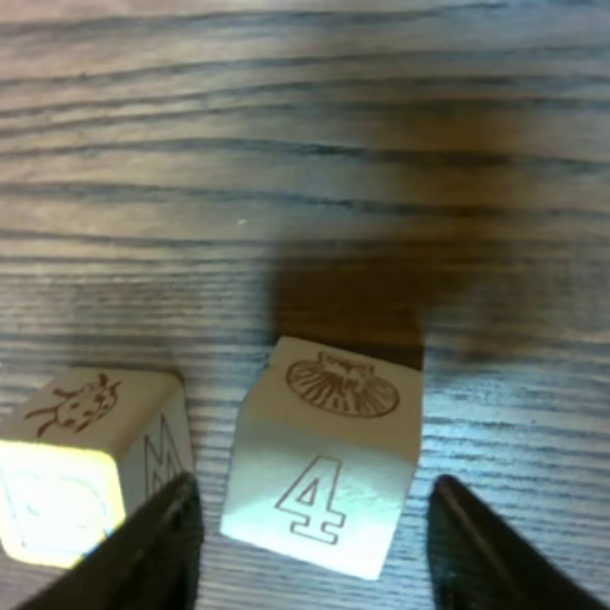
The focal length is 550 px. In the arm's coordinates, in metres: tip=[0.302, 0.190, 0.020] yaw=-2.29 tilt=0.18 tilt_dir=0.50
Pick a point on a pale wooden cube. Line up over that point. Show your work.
Pale wooden cube: pixel (88, 448)
Where the gripper would land: (310, 504)
Error right in the image ≈ -0.041 m
Error up in the image ≈ 0.006 m
Image right, in the arm's axes = (cos(yaw), sin(yaw)) = (cos(-2.29), sin(-2.29)) = (-0.659, -0.752)
Image up, in the arm's axes = (-sin(yaw), cos(yaw)) = (0.752, -0.659)
Move = error right × image right + error up × image up = -0.041 × (-0.659, -0.752) + 0.006 × (0.752, -0.659) = (0.032, 0.027) m
Goal = tip + move = (0.302, 0.190) + (0.032, 0.027) = (0.334, 0.217) m
Length of the move = √(0.032² + 0.027²) = 0.042 m
Lined up to begin with (within 0.02 m)? 0.042 ≥ 0.02, so no
